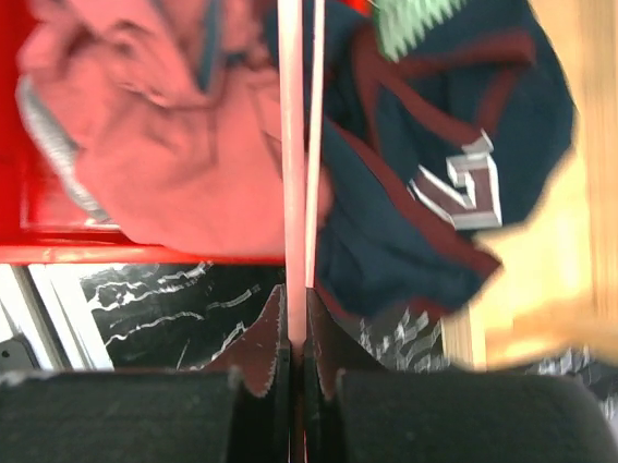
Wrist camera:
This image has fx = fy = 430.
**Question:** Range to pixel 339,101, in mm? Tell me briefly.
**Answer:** Looking through the camera, pixel 339,101 is about 302 millimeters away.

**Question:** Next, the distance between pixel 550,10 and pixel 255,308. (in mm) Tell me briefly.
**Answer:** The distance separating pixel 550,10 and pixel 255,308 is roughly 482 millimeters.

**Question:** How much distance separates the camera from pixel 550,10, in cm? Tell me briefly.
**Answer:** The depth of pixel 550,10 is 50 centimeters.

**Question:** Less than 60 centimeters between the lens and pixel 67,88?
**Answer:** yes

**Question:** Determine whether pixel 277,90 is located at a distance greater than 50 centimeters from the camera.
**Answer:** no

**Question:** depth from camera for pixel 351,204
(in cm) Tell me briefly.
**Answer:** From the viewpoint of this photo, pixel 351,204 is 29 centimeters away.

